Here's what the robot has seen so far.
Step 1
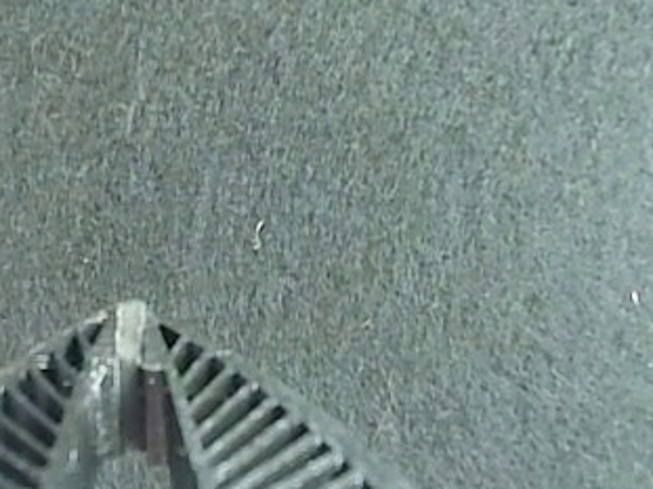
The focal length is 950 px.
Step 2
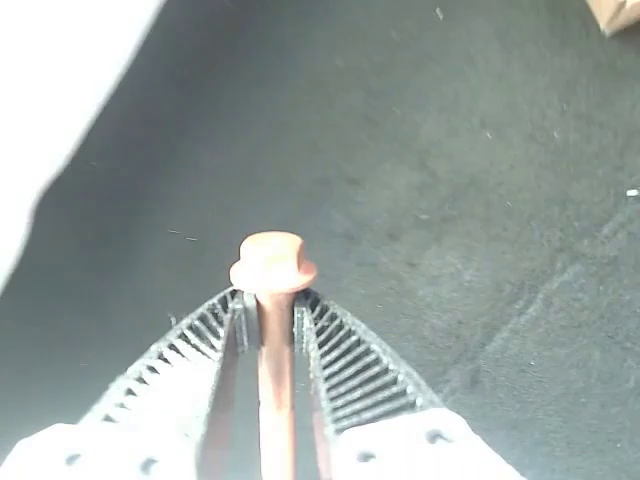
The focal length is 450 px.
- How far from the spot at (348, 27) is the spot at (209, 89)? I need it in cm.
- 9.1 centimeters.
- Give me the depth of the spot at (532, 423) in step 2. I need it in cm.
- 22.1 centimeters.
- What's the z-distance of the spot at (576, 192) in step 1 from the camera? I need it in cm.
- 17.9 centimeters.
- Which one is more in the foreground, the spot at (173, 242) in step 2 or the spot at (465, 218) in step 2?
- The spot at (465, 218) in step 2.
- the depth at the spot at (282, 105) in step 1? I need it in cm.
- 17.9 centimeters.
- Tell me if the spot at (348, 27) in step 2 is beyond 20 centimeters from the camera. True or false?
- True.
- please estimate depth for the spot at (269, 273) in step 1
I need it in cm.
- 17.4 centimeters.
